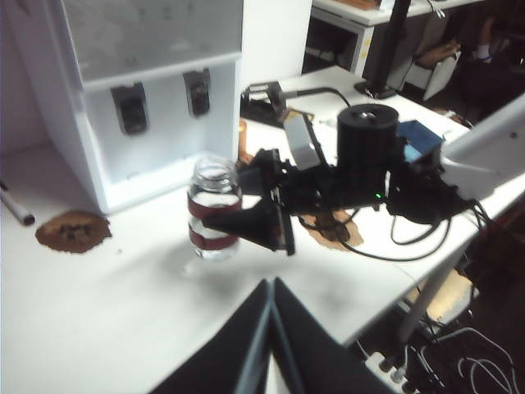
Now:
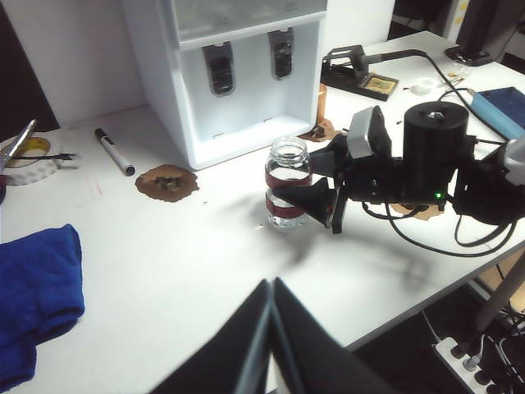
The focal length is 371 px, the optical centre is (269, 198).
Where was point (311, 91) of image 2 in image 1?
[230, 128]
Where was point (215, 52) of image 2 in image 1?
[125, 93]
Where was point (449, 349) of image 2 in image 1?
[377, 364]
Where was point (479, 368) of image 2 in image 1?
[405, 379]
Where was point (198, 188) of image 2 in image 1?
[110, 234]
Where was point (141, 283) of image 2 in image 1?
[45, 355]
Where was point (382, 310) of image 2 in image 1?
hidden
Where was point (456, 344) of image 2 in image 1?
[383, 358]
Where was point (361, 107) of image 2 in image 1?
[281, 141]
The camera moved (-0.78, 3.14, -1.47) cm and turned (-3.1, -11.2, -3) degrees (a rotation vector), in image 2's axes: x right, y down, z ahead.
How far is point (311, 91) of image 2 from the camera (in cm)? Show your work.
Match in image 1: (230, 128)
Lens distortion: small
Corrected for the turn = (230, 128) rotated by (3.1, 11.2, 3) degrees = (307, 107)
Shift in y = 107 − 91 = 16 px
Pixels from centre = 107 − 198 = -91 px
Depth = (focal length × move down − pixels from centre × move ahead) ÷ shift = (371 × 3.14 − (-91) × (-1.47)) ÷ 16 = (1164.94 − 133.77) ÷ 16 = 1031.17 ÷ 16 = 64.4 cm
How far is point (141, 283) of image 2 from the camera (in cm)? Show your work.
Match in image 1: (45, 355)
Lens distortion: small
Corrected for the turn = (45, 355) rotated by (3.1, 11.2, 3) degrees = (131, 310)
Shift in y = 310 − 283 = 27 px
Pixels from centre = 310 − 198 = 112 px
Depth = (focal length × move down − pixels from centre × move ahead) ÷ shift = (371 × 3.14 − 112 × (-1.47)) ÷ 27 = (1164.94 − (-164.64)) ÷ 27 = 1329.58 ÷ 27 = 49.2 cm
